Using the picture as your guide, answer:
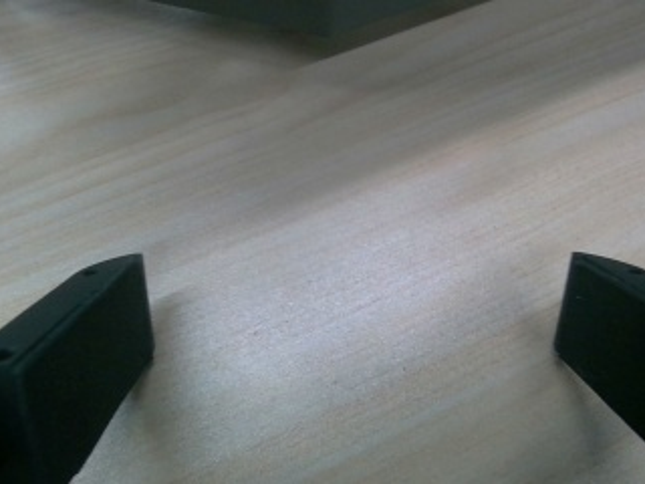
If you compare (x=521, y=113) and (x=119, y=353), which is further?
(x=521, y=113)

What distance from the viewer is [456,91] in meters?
0.115

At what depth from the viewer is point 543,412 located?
82 millimetres

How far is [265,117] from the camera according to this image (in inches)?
4.26

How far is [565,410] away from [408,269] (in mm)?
39

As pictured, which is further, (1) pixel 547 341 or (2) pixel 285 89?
(2) pixel 285 89

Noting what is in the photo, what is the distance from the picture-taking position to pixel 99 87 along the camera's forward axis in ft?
0.360

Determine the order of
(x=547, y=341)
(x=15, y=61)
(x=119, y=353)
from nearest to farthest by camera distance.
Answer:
1. (x=119, y=353)
2. (x=547, y=341)
3. (x=15, y=61)

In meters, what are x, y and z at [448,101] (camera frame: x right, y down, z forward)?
(0.032, -0.036, 0.114)

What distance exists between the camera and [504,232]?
0.098 m

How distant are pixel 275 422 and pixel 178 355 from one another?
0.072 feet

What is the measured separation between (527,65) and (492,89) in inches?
0.58

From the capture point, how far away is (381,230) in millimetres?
97

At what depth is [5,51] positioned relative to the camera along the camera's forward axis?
11.3cm

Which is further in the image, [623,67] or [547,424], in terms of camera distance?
[623,67]

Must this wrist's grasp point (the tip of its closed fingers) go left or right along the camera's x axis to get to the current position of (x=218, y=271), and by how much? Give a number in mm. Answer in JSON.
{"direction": "left", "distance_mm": 28}

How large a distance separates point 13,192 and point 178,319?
0.050 m

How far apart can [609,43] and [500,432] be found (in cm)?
11.4

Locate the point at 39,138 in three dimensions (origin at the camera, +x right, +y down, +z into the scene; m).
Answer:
(-0.068, -0.025, 0.102)

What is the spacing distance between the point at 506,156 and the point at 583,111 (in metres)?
0.027

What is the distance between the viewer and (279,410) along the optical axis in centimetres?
7.9

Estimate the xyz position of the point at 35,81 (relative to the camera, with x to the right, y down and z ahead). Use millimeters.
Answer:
(-74, -41, 109)

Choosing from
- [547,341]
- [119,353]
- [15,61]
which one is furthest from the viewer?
[15,61]

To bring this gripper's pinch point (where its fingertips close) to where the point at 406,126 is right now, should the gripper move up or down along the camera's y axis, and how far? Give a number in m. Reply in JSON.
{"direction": "up", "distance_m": 0.036}

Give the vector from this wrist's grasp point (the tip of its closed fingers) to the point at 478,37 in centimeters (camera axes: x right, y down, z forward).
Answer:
(3.8, -6.6, 1.1)

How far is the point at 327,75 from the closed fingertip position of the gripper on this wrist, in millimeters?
52

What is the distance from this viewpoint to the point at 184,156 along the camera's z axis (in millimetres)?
102
